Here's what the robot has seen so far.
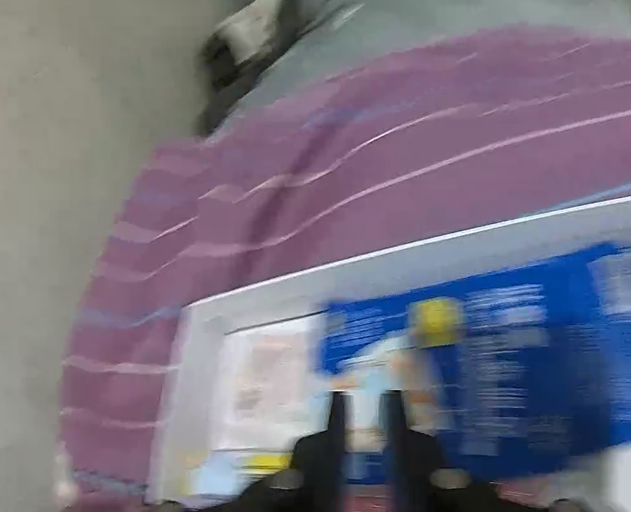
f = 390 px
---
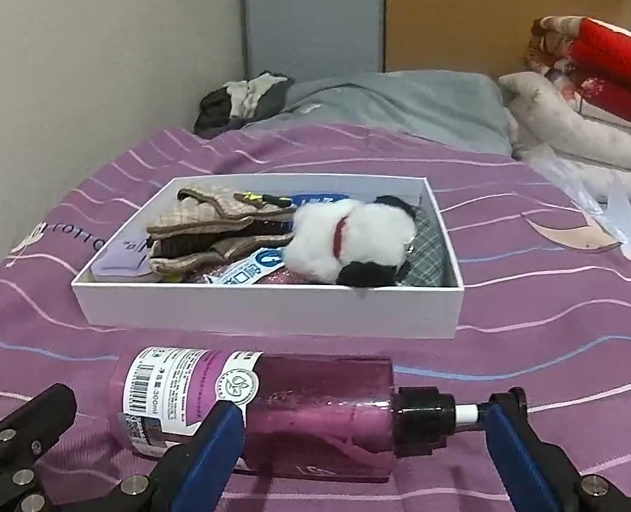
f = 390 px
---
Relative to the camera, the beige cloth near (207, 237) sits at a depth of 27.1 centimetres.
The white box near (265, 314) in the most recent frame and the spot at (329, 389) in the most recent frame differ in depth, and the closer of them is the spot at (329, 389) in the most recent frame.
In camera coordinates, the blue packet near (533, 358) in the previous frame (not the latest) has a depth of 14.6 centimetres.
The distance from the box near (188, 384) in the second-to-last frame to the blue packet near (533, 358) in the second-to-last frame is 18.2 centimetres.
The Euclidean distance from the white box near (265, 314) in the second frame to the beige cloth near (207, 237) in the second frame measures 7.6 centimetres.
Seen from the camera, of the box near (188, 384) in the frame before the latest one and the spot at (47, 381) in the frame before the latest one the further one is the spot at (47, 381) in the frame before the latest one.
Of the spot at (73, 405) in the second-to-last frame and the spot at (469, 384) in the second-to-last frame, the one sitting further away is the spot at (73, 405) in the second-to-last frame.
